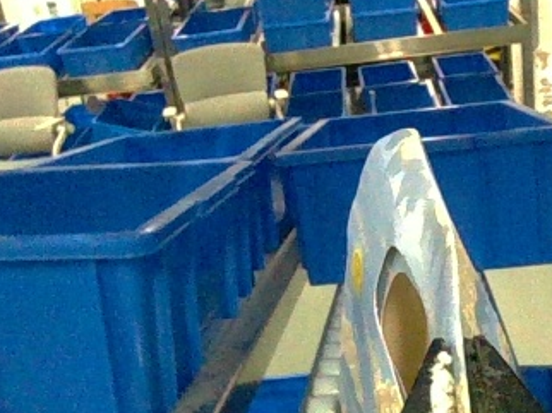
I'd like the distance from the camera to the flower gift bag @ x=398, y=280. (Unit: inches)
5.4 inches
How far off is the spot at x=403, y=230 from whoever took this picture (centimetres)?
13.3 centimetres
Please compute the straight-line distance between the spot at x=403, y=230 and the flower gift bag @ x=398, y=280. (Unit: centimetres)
1.1 centimetres
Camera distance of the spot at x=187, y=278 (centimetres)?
62.3 centimetres
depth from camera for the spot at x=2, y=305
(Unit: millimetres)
544 millimetres
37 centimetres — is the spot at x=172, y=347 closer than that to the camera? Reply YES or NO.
NO
